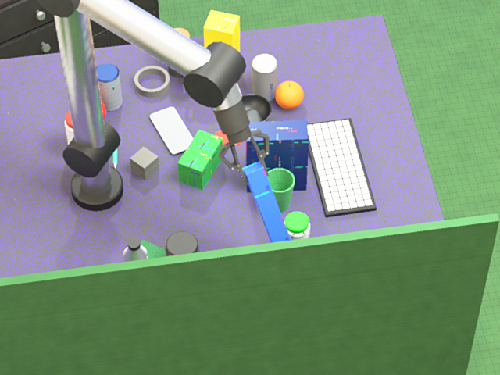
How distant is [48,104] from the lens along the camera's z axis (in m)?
3.932

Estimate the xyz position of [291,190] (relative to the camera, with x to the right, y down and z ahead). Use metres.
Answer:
(0.103, 0.007, 3.647)

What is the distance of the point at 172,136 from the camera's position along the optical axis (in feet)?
12.636

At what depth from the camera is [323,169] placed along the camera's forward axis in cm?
377.0

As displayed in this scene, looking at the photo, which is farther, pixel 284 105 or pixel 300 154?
pixel 284 105

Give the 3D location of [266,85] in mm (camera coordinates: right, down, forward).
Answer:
(44, -267, 3879)

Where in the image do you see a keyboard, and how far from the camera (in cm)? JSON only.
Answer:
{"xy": [339, 169], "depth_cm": 377.5}

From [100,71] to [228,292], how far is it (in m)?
0.853

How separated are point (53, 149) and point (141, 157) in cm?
24.9

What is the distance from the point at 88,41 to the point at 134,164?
0.536 m

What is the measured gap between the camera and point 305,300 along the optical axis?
3337 mm

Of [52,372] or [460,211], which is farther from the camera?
[460,211]

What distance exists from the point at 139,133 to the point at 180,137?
10.9 centimetres

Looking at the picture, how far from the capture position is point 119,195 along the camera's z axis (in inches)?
146.37

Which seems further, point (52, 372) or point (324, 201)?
point (324, 201)

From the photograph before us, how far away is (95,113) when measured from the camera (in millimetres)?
3474

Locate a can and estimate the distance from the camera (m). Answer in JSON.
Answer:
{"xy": [265, 76], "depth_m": 3.850}

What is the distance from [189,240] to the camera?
11.467 ft

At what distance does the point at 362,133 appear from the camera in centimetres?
386.7
